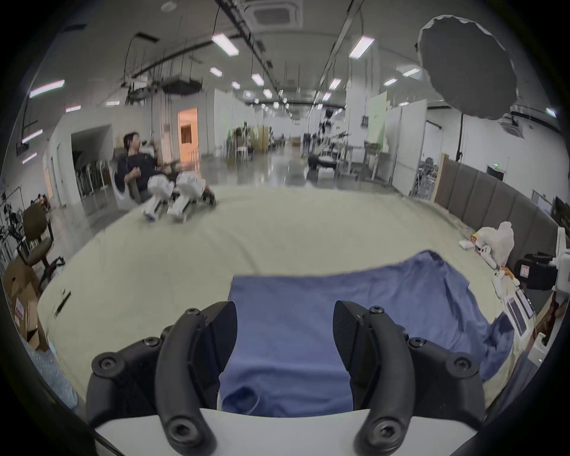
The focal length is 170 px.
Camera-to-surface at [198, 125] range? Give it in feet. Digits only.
17.3
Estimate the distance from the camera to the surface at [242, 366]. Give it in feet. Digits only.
0.7
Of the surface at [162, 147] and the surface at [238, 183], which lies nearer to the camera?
surface at [238, 183]
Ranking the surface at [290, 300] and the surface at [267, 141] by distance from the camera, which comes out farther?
surface at [267, 141]
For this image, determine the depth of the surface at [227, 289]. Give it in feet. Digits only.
1.1
